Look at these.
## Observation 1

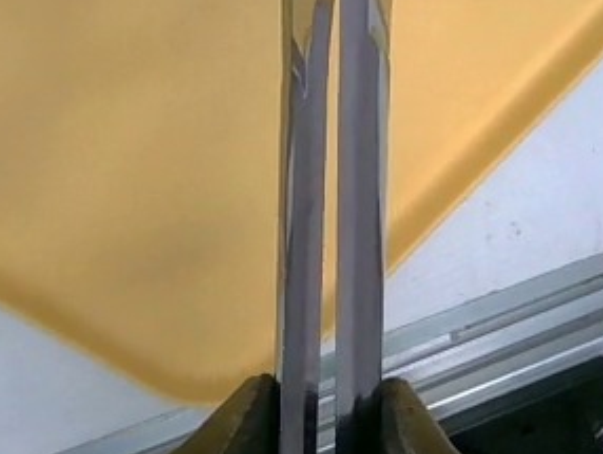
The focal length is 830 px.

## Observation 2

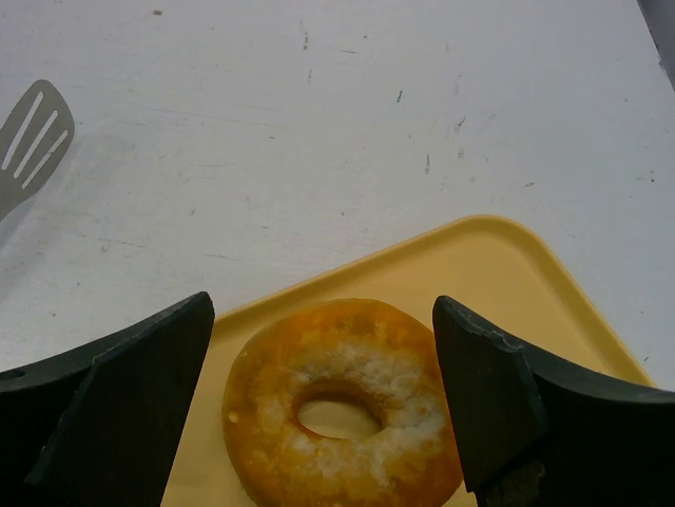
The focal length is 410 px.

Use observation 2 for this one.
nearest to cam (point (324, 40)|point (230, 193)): point (230, 193)
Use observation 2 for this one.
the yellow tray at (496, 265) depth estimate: 219 mm
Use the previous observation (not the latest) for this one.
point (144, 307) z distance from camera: 277 mm
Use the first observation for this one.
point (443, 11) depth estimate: 262 mm
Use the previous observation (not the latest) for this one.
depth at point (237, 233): 275 mm
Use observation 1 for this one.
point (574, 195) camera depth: 307 mm
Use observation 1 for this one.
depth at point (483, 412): 341 mm
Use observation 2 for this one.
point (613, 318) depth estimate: 214 mm
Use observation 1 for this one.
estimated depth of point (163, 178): 261 mm
